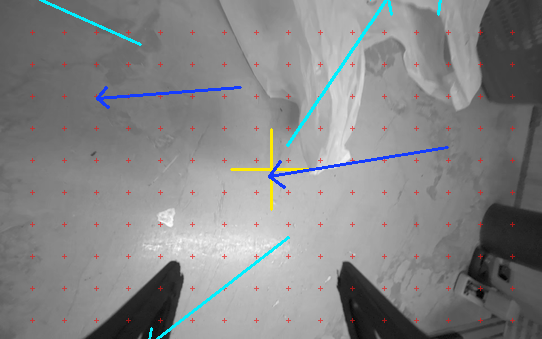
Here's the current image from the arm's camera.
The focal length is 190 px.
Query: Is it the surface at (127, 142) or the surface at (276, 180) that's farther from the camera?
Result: That's the surface at (276, 180).
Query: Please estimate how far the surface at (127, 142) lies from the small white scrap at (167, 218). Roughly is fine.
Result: ~3 inches
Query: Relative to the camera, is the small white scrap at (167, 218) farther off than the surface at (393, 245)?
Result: No
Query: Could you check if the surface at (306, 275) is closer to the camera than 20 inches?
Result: Yes
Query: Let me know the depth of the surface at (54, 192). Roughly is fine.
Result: It's roughly 6 inches from the lens.
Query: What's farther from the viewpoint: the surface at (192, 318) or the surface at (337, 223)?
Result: The surface at (337, 223) lies farther out.
